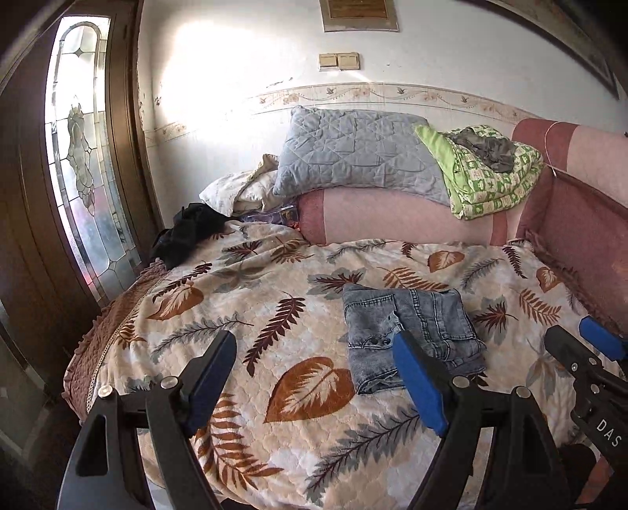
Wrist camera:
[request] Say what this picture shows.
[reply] A robot's black and blue grippers reach toward a bed or sofa bed with a leaf-patterned cover, on which a folded piece of denim is lying.
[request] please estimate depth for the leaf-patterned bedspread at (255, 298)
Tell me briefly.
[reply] Depth: 54.7 centimeters.
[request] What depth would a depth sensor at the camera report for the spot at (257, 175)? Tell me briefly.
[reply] Roughly 85.3 centimeters from the viewpoint.
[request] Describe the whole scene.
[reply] A bed or sofa bed with pink upholstery stands against a pale wall, covered by a cream spread printed with brown and grey leaves. Folded denim lies on the spread, while a grey quilted pillow, a green and white patterned fabric item and other cloth are piled at the back. A dark wooden door with decorative leaded glass is on the left, and black gripper arms with blue pads reach in from the bottom and right.
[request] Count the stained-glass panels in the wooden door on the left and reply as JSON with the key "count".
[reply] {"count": 1}
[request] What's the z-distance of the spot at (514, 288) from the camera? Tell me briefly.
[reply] 47.5 centimeters, roughly.
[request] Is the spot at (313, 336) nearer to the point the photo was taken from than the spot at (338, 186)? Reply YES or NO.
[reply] YES
